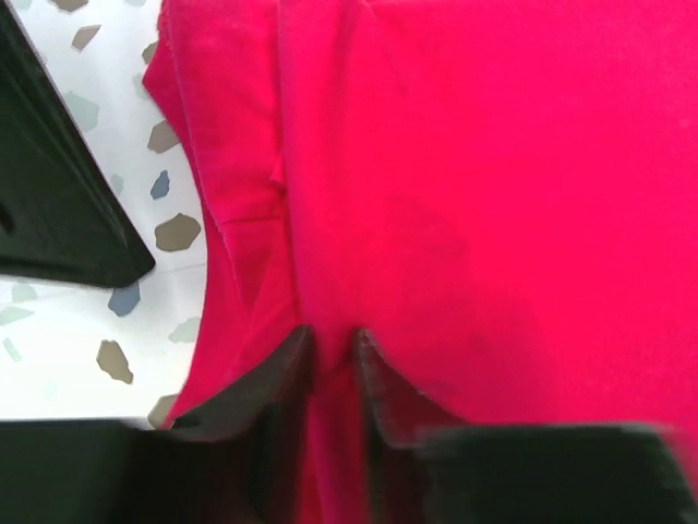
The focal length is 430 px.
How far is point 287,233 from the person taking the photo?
16.0 cm

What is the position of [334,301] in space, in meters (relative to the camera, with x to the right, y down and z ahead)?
(-0.008, 0.013, 0.151)

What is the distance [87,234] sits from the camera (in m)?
0.107

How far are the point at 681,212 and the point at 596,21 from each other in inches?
3.03

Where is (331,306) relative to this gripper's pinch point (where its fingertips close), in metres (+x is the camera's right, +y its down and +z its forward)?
(-0.001, -0.010, 0.003)

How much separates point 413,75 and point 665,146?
96 mm

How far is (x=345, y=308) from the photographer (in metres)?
0.152

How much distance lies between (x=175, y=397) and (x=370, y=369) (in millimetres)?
102

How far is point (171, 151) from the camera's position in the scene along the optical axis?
0.172m

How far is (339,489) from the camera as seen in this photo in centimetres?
15.0

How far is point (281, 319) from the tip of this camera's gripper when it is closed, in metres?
0.022

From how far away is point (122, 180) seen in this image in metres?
0.171

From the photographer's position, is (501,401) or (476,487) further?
(501,401)

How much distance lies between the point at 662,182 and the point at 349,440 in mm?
147

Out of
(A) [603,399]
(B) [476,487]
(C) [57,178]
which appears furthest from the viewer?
(A) [603,399]

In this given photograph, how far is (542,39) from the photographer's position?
15.7 centimetres

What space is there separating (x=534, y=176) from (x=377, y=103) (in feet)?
0.210

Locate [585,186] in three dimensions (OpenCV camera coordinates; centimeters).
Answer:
(8.4, -2.9, 15.4)

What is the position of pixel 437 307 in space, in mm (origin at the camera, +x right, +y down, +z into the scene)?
(30, 15, 154)

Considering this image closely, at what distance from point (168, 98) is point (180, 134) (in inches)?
0.60

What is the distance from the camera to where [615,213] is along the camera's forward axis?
15.3 cm

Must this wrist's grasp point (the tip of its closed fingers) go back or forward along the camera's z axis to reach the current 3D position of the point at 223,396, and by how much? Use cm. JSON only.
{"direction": "back", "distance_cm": 6.2}

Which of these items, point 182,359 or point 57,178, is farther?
point 182,359

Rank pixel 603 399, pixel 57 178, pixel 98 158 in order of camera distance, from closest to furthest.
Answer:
pixel 57 178
pixel 603 399
pixel 98 158

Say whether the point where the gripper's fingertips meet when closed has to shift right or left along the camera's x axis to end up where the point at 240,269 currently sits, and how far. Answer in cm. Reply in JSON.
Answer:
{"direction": "left", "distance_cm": 3.5}

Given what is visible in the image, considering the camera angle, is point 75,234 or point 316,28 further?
point 316,28

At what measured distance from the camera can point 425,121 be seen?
0.159 m
